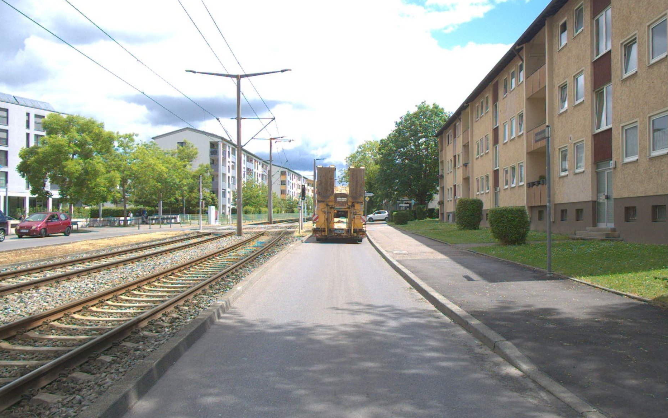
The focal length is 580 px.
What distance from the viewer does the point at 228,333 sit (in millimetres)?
6966

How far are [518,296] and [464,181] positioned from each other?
42.6 m

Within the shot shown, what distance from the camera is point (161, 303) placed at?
401 inches

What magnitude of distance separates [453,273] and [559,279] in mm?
2448

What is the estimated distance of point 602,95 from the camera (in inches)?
898

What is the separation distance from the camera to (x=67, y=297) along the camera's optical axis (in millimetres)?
10616

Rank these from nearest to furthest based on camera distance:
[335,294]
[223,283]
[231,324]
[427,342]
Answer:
[427,342]
[231,324]
[335,294]
[223,283]

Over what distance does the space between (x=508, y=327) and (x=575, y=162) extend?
19.8m

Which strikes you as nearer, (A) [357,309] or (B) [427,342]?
(B) [427,342]

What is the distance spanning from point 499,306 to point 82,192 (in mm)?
37699

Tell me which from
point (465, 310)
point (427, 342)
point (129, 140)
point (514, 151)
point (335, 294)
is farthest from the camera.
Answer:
point (129, 140)

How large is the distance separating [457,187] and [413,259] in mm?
39549

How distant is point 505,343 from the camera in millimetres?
6306

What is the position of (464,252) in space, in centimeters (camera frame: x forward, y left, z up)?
(1862, -421, -134)

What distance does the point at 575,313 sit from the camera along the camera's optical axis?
7.61 metres

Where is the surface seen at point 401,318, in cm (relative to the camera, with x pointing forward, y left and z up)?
(828, -97, -149)

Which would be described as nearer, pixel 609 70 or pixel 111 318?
pixel 111 318

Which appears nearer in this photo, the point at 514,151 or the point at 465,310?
the point at 465,310

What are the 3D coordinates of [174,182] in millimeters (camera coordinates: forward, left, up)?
(57686, 15798, 2540)

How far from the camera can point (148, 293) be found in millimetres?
11559

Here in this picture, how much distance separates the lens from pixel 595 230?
22.1 m

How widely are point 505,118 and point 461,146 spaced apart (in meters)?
14.2

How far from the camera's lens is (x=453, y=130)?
189 feet
